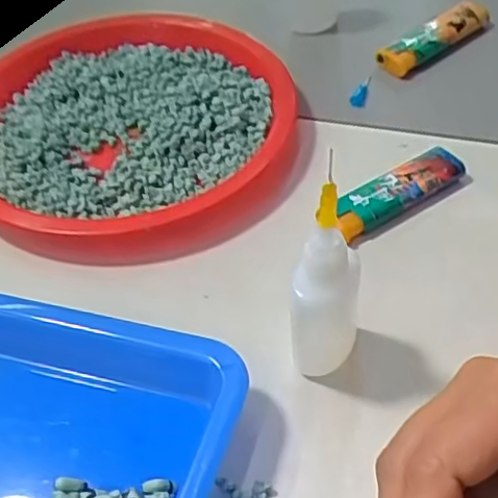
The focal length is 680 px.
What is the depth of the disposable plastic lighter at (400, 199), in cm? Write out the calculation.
Endpoints: (338, 227), (461, 161)
Physical size ~ 6.9 cm
Size in pixels = sqrt((461 - 338)**2 + (227 - 161)**2) = 140 px
Distance = focal length * physical size / size in pixels = 680 * 6.9 / 140 = 33.5 cm
